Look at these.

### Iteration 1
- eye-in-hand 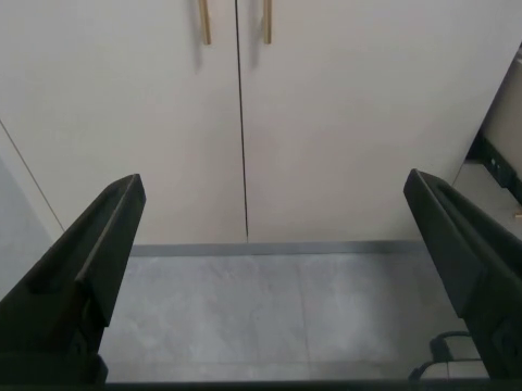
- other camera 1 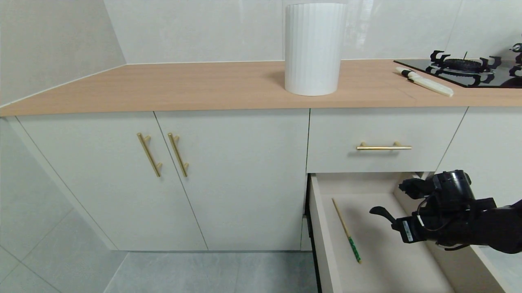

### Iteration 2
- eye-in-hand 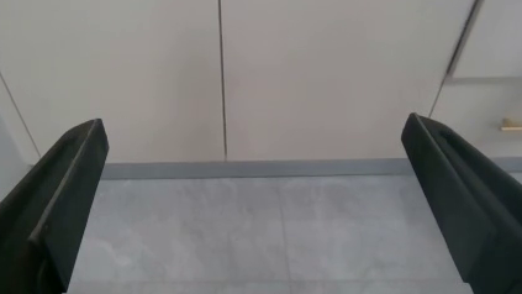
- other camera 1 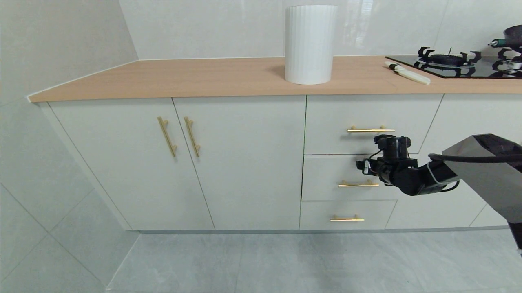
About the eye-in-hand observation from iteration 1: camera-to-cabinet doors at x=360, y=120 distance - 24 in.
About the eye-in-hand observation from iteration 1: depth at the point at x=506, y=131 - 23 in.
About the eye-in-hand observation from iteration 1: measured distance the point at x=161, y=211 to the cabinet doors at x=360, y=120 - 17 in.
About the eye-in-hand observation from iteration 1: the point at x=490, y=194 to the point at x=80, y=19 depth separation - 11 in.
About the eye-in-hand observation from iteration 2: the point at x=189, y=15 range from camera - 26 in.
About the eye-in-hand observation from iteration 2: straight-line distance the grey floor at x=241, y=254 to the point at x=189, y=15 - 20 in.
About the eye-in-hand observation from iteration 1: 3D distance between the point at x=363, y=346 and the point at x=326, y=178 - 15 in.
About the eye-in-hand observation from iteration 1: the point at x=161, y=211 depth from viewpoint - 29 in.
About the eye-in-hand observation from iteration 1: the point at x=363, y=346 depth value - 30 in.
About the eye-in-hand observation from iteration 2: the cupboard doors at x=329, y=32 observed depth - 28 in.
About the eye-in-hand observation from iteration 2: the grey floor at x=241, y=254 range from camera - 34 in.
